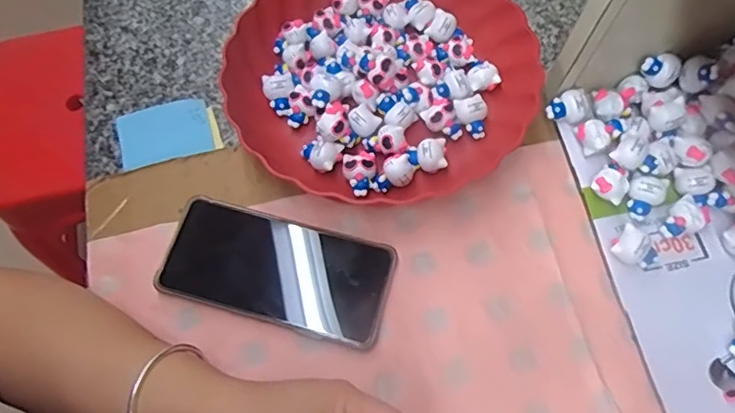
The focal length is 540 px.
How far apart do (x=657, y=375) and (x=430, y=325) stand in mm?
156

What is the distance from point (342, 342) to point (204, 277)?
111 mm

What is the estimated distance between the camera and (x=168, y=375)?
1.029 ft

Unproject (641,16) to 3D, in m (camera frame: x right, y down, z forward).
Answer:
(0.183, -0.127, 0.361)

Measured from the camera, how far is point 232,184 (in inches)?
17.09

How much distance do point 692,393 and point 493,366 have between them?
131mm

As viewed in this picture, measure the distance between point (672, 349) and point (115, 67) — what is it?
19.47 inches

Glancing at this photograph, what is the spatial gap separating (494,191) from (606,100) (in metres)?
0.112

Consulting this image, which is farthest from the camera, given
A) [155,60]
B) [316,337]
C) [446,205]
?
[155,60]

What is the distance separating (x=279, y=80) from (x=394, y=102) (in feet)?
0.323

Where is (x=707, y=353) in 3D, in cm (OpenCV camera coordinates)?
(23.4, 10.1, 37.3)

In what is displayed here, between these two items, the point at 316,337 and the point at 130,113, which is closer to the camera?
the point at 316,337

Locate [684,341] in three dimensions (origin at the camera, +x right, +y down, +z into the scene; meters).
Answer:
(0.220, 0.094, 0.376)

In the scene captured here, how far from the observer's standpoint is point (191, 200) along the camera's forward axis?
1.365 feet

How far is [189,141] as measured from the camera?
0.443 m

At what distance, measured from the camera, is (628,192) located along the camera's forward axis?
0.400 meters

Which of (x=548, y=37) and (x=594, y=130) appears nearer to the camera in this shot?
(x=594, y=130)

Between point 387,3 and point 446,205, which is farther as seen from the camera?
point 387,3

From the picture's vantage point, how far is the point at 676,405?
36.0cm

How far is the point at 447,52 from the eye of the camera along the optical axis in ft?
1.523

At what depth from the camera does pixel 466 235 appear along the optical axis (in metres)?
0.420

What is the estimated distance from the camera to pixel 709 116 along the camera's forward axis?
0.401 meters

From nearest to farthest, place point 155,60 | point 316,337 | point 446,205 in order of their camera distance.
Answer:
point 316,337 → point 446,205 → point 155,60
